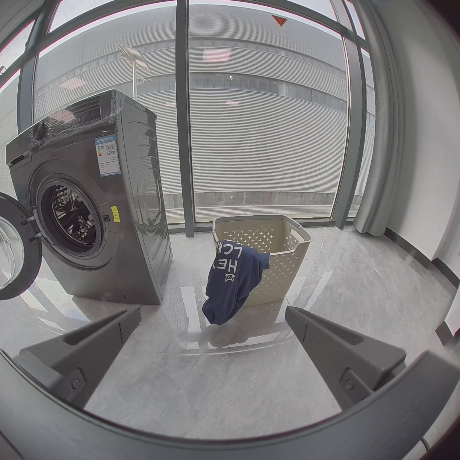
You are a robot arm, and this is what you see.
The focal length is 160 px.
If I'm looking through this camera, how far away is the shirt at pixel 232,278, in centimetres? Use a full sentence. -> Measured from the camera, the shirt at pixel 232,278 is 47.5 cm away.
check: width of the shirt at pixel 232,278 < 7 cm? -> no
